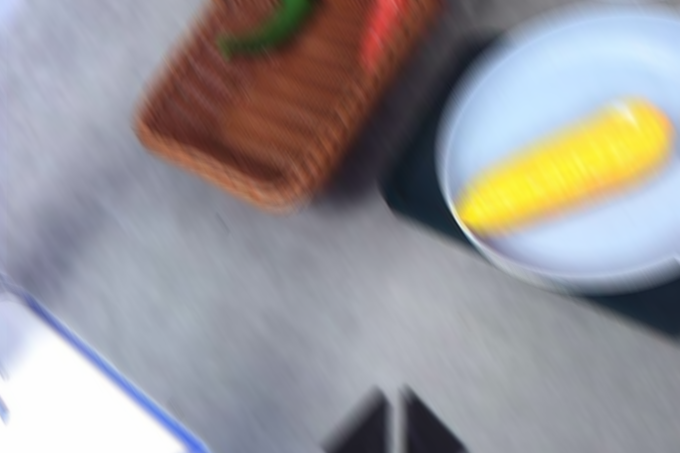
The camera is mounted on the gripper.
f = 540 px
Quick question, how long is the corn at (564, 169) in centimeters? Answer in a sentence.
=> The longest measurement of the corn at (564, 169) is around 13.6 cm.
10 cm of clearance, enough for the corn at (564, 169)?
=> yes
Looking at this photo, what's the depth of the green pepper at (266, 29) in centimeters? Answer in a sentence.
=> Relative to the camera, the green pepper at (266, 29) sits at a depth of 46.7 cm.
